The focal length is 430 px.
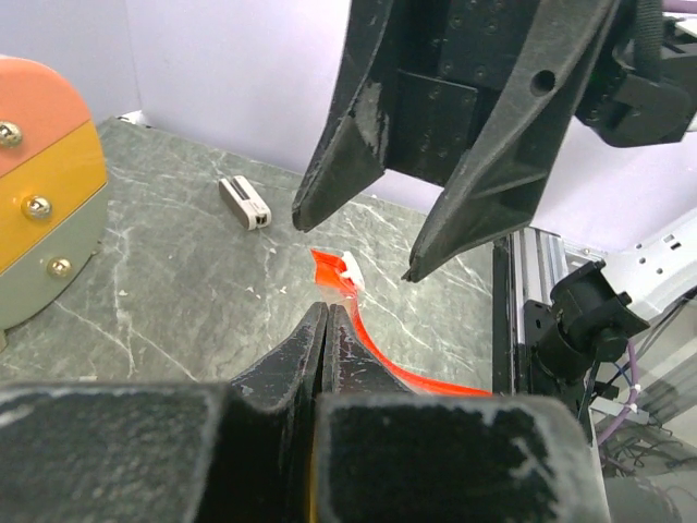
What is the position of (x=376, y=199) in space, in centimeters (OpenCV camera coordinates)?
(4.9, -11.0, 72.7)

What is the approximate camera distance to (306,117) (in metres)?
0.717

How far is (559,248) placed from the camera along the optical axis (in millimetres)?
725

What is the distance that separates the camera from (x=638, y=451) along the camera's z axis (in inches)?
36.29

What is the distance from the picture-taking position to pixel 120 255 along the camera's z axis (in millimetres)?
537

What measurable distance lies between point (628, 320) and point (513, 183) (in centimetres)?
34.0

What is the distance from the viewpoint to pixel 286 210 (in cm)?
66.2

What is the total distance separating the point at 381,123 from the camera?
0.195m

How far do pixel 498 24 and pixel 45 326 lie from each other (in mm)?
502

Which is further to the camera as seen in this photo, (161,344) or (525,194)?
(161,344)

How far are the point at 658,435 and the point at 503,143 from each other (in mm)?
1130

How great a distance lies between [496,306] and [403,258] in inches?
5.83

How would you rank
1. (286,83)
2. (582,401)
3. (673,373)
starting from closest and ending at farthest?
1. (582,401)
2. (286,83)
3. (673,373)

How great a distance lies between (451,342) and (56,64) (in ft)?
2.179

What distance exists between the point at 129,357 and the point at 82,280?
0.129 meters

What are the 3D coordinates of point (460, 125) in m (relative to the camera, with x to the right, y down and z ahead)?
(0.051, -0.063, 0.192)

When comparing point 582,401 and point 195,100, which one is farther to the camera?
point 195,100

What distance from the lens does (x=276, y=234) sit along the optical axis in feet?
2.031

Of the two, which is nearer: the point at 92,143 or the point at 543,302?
the point at 92,143

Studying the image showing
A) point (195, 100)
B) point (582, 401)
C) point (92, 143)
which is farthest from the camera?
point (195, 100)

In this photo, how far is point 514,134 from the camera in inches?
5.68

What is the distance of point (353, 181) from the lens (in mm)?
191

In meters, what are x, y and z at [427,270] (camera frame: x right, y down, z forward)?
(0.029, 0.002, 0.152)
